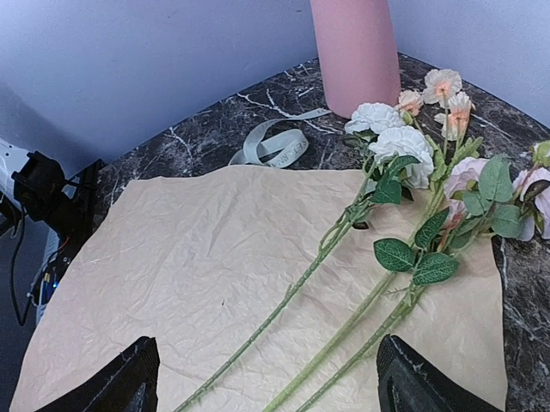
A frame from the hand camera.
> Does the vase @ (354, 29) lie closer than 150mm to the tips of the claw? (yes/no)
No.
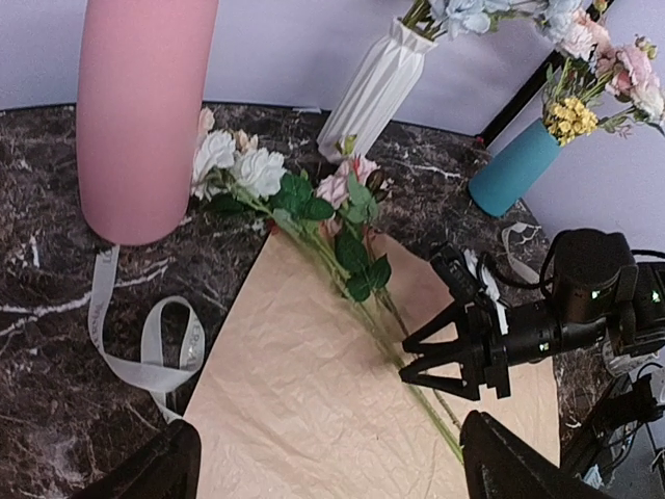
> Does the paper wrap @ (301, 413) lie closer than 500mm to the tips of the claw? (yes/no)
Yes.
